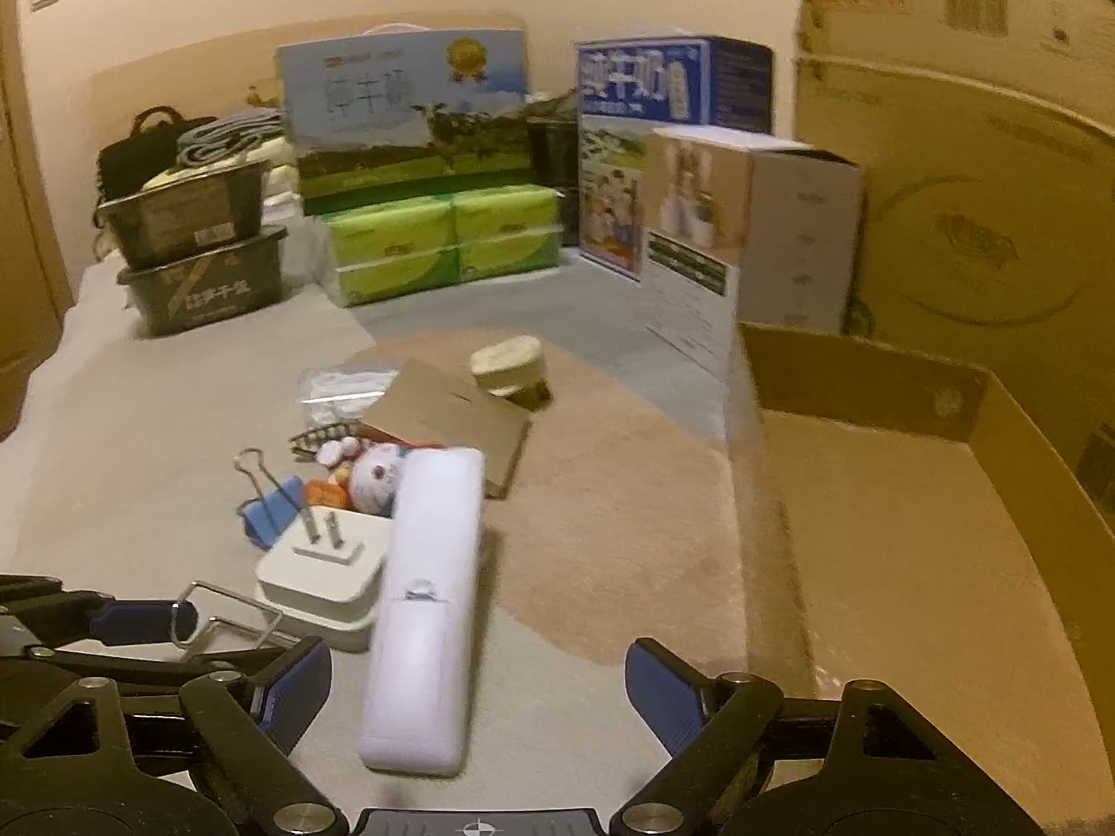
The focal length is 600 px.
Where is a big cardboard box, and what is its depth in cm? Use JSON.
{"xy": [954, 239], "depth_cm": 29.3}
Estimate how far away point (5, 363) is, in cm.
135.5
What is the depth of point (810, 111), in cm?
36.1
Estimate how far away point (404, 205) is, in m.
0.559
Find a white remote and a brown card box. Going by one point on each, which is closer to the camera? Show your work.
White remote: at (420, 663), depth ≈ 21.0 cm
Brown card box: at (428, 404), depth ≈ 34.8 cm
Depths: 21.0 < 34.8
Closer to the camera: white remote
